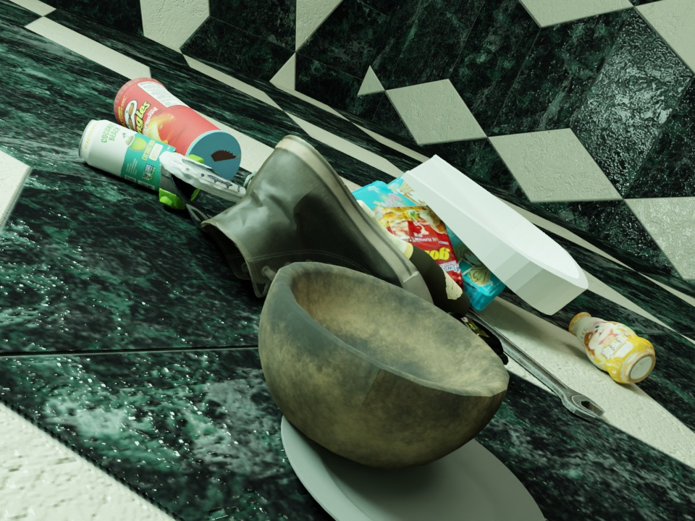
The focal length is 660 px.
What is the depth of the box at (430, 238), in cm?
90.2
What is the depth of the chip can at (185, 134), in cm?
91.1
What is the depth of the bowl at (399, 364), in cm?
43.1
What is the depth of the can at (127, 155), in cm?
75.8
